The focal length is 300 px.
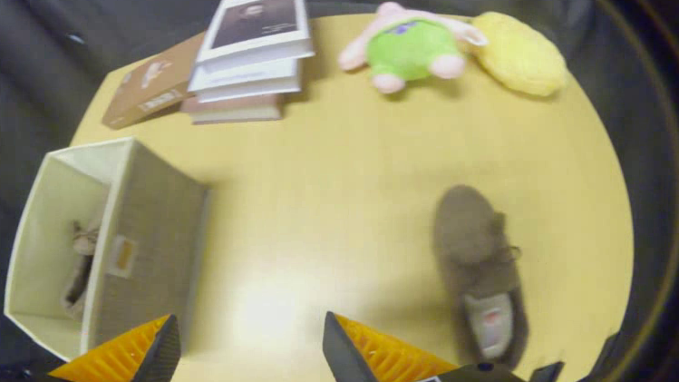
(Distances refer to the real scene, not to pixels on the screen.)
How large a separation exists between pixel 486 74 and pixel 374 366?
0.540 m

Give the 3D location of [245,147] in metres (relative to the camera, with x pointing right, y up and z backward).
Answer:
(-0.141, 0.078, -0.433)

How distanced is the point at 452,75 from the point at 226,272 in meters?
0.425

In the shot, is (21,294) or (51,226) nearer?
(21,294)

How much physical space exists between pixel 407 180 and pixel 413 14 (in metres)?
0.291

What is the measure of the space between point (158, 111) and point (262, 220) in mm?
378

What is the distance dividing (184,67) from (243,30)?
0.440 ft

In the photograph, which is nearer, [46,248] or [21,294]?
[21,294]

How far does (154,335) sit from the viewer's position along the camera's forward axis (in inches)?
3.79

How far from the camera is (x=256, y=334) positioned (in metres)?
0.305

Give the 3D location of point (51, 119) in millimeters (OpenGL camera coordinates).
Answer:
(-844, 285, -562)

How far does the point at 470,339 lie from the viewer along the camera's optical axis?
27.9 cm

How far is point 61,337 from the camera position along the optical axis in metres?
0.189

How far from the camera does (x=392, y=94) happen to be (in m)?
0.449

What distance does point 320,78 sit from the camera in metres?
0.486

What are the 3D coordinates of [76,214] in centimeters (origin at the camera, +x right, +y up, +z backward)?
(-38.7, -3.6, -31.6)

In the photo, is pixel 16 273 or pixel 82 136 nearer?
pixel 16 273

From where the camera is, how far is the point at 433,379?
7.4cm

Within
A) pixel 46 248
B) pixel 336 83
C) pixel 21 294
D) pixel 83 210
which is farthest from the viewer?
pixel 336 83

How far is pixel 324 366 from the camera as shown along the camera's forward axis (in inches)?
11.11

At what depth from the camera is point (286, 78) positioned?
38.9cm

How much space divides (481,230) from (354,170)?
0.194 metres

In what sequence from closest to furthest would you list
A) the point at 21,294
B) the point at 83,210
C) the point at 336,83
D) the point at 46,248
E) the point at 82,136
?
the point at 21,294, the point at 46,248, the point at 83,210, the point at 336,83, the point at 82,136
